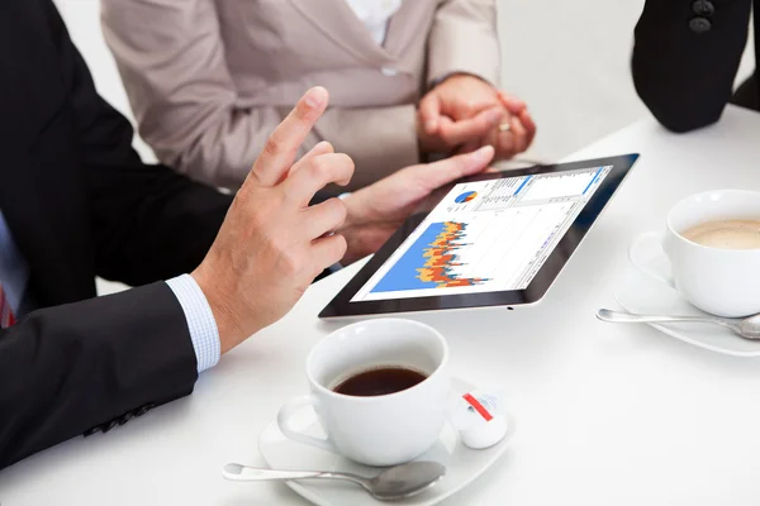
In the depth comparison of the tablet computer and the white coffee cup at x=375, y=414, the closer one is the white coffee cup.
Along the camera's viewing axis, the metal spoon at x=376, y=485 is 71 cm out.
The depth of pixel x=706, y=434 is 74 cm.
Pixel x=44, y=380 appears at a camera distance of 80 cm.
